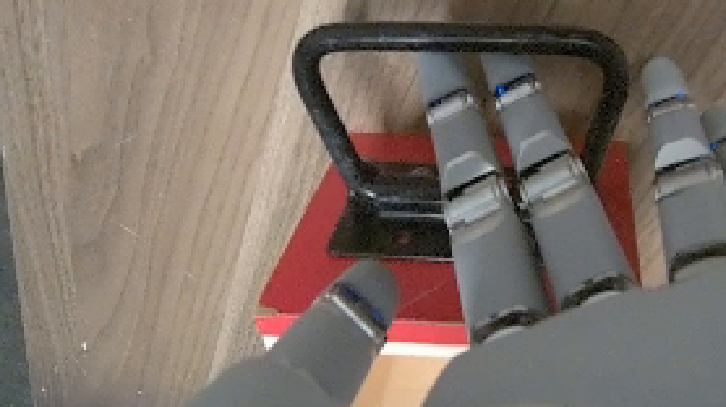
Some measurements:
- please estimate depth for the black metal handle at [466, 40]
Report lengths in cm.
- approximately 14.2 centimeters
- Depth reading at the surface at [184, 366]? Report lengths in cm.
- approximately 40.8 centimeters
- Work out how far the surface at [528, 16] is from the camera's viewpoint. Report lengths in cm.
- approximately 18.8 centimeters
